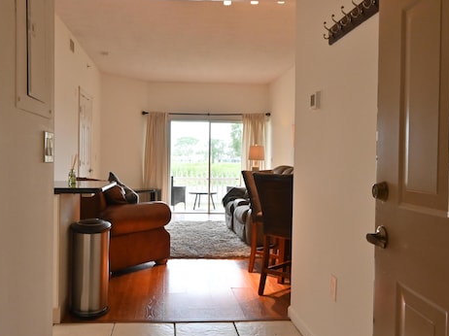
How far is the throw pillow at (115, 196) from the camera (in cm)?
357.3
